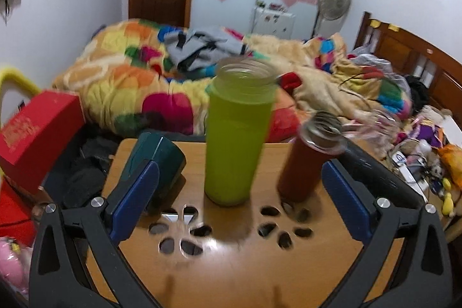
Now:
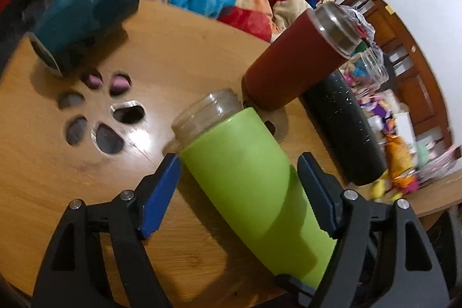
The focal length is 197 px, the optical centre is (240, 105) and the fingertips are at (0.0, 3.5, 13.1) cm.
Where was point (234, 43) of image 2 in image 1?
[263, 158]
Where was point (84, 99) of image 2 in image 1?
[168, 226]
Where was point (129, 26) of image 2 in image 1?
[184, 171]
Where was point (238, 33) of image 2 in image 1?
[267, 147]
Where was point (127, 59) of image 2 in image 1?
[190, 195]
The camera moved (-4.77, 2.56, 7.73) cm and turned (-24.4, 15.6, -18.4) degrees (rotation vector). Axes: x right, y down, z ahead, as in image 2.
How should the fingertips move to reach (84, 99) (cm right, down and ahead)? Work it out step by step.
Match in image 1: (168, 226)
Lens distortion: too large to triangulate
Depth ≈ 11.9 cm
Right of the camera ≈ -12.4 cm
Down from the camera ≈ -0.5 cm
Offset = (right, down, depth) − fingertips = (-12.4, -0.5, 11.9) − (0.0, 3.5, 13.1) = (-12.4, -4.0, -1.2) cm
Between the fingers? no
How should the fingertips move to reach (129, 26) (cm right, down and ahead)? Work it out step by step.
Match in image 1: (184, 171)
Lens distortion: too large to triangulate
Depth ≈ 17.2 cm
Right of the camera ≈ -11.8 cm
Down from the camera ≈ -8.3 cm
Offset = (right, down, depth) − fingertips = (-11.8, -8.3, 17.2) − (0.0, 3.5, 13.1) = (-11.8, -11.8, 4.1) cm
Between the fingers? no
